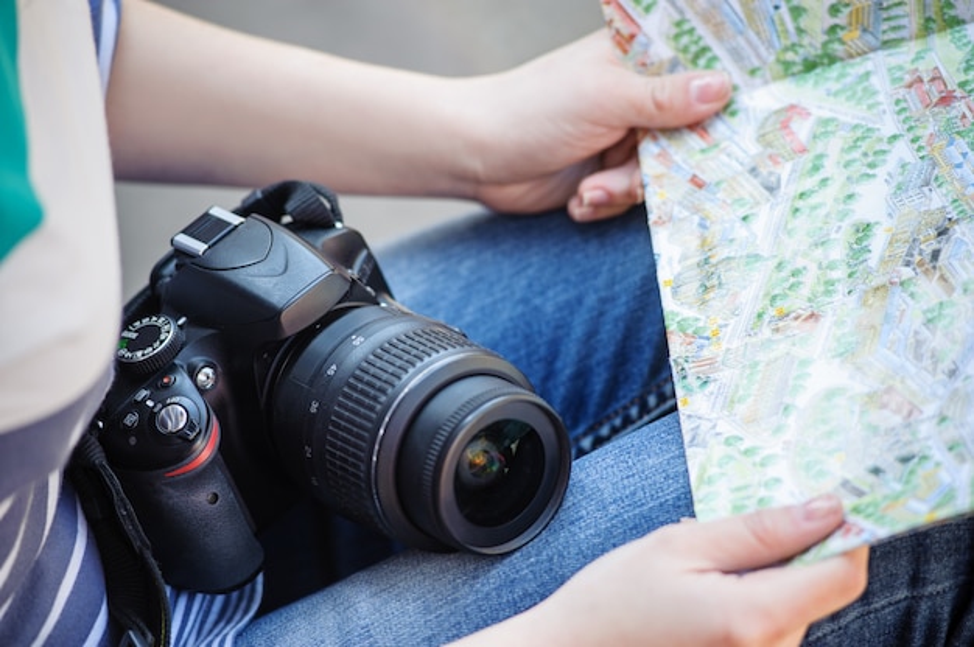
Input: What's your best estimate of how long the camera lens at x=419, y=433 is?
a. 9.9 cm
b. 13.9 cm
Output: a
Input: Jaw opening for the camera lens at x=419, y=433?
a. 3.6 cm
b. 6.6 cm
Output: b
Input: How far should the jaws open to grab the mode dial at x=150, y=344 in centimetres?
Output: 2.3 cm.
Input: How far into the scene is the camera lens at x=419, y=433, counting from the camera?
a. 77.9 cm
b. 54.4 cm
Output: b
